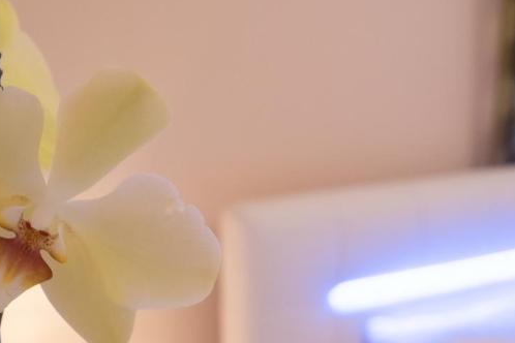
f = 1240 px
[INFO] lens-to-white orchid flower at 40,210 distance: 31 cm
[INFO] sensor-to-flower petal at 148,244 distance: 32 cm
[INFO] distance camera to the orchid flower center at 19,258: 30 cm
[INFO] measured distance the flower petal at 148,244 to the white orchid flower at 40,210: 3 cm
